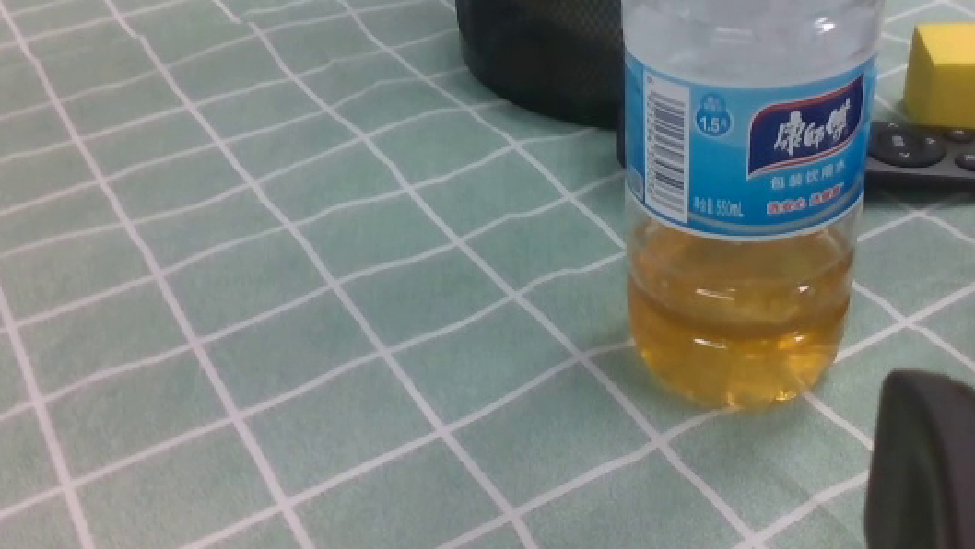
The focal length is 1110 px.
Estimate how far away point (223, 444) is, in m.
0.315
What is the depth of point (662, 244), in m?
0.295
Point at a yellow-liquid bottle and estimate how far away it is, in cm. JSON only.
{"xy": [749, 37], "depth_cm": 25.2}
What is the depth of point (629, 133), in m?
0.291
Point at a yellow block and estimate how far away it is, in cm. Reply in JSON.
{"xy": [966, 74], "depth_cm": 41.3}
